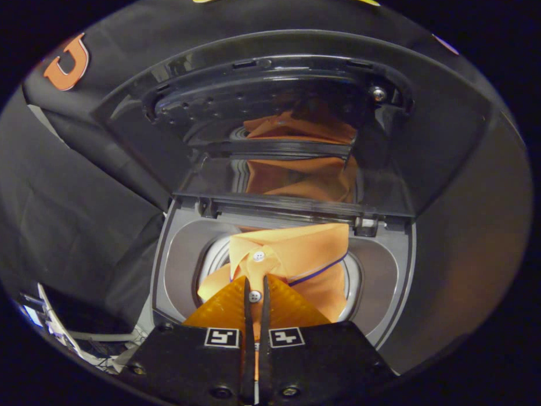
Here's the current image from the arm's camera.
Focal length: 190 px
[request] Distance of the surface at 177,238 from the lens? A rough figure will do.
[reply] Approx. 23 cm.
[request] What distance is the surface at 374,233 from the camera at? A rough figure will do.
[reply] Approx. 20 cm.
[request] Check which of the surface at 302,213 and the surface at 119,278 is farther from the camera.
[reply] The surface at 119,278.
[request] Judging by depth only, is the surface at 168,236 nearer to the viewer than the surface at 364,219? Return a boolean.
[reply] False
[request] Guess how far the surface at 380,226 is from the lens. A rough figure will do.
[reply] Approx. 20 cm.
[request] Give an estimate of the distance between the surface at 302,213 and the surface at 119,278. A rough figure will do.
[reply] Approx. 141 cm.
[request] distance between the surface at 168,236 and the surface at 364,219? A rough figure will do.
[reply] Approx. 27 cm.
